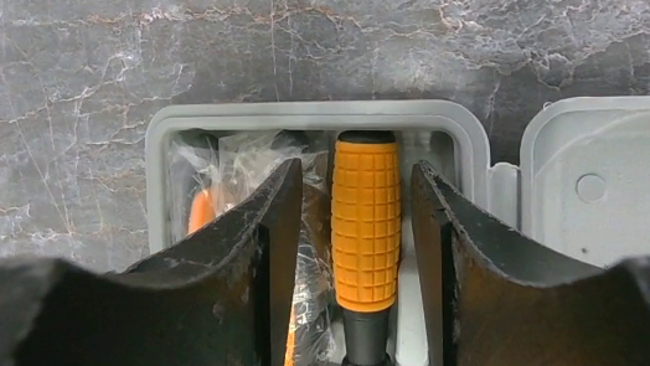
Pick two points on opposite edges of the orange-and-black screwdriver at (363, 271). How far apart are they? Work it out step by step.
True span ≈ 1.9 cm
Edge pixels: (334, 271), (397, 271)
Apparent span = 397 - 334 = 63 px
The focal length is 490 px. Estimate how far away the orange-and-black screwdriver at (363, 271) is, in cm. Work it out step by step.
Distance from the camera = focal length * true span / apparent span = 490 * 1.9 / 63 = 14.8 cm
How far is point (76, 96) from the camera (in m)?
0.215
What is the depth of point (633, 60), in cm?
14.1
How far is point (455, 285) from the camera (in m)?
0.079
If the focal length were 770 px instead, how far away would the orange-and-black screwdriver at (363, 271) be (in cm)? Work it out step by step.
Distance from the camera = focal length * true span / apparent span = 770 * 1.9 / 63 = 23.2 cm
